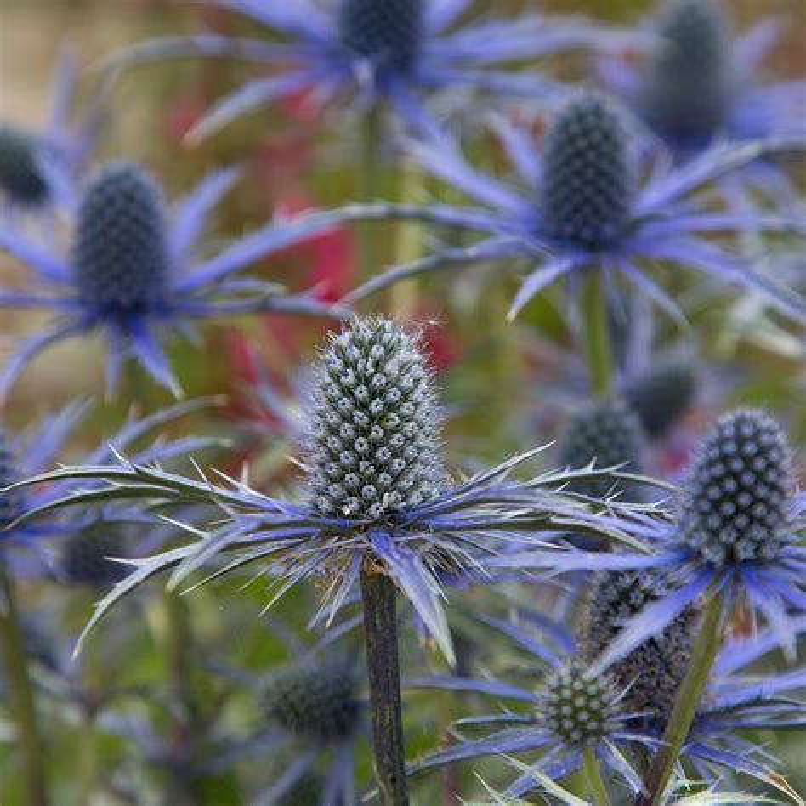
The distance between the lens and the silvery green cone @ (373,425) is 34.8 centimeters.
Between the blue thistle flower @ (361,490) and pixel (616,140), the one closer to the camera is the blue thistle flower @ (361,490).
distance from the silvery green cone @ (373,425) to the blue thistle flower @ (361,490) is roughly 1.0 centimeters
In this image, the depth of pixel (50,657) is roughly 46.2 centimeters.
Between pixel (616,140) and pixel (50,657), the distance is 16.2 centimeters.
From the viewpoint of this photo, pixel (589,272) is 47.6 centimeters away.
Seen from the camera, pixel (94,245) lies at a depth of 47.4 centimeters.
